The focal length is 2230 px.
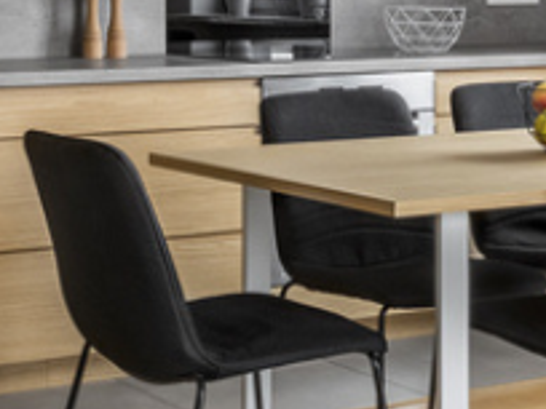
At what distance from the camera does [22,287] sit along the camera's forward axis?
5.00m

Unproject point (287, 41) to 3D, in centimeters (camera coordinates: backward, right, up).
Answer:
(-590, 4, 43)

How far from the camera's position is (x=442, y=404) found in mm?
3428

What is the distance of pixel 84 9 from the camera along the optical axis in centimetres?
560

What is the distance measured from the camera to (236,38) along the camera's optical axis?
581 centimetres

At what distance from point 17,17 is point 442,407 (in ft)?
7.92

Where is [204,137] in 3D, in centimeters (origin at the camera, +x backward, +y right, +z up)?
(-520, -16, 16)

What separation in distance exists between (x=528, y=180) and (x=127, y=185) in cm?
65

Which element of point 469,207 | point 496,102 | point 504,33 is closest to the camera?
point 469,207

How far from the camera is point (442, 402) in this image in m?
3.43

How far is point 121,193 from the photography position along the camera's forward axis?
323 cm

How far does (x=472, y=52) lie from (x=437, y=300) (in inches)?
101

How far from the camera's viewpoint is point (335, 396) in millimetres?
4994

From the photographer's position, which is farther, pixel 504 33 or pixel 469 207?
pixel 504 33

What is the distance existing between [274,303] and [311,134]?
0.72 m

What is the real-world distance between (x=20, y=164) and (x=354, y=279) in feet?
3.60

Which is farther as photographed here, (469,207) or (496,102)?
(496,102)

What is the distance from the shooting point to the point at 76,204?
337 centimetres

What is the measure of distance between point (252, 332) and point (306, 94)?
38.5 inches

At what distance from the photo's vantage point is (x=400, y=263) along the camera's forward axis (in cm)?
426

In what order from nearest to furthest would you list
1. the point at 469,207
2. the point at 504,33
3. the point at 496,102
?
1. the point at 469,207
2. the point at 496,102
3. the point at 504,33

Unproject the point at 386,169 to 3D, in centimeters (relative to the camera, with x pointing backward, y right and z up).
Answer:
(-363, 19, 6)
